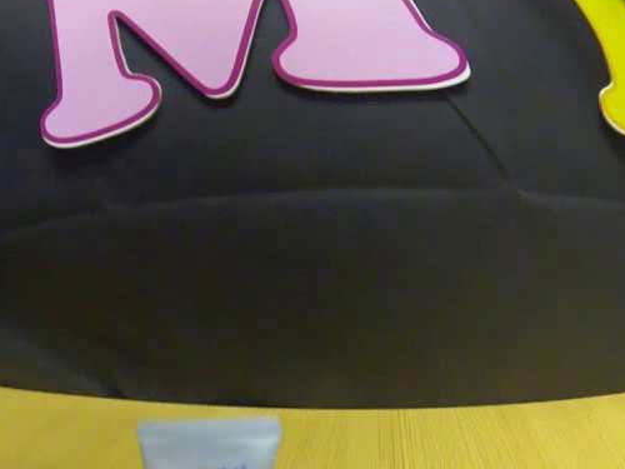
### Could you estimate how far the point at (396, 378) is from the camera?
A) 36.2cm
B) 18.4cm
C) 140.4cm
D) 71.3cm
A)

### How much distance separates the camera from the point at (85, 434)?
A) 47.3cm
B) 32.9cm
B)

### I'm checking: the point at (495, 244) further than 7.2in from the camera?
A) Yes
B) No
A)

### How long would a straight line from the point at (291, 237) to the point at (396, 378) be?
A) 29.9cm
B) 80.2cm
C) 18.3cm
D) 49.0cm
C)

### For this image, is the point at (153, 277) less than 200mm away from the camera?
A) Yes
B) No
B)

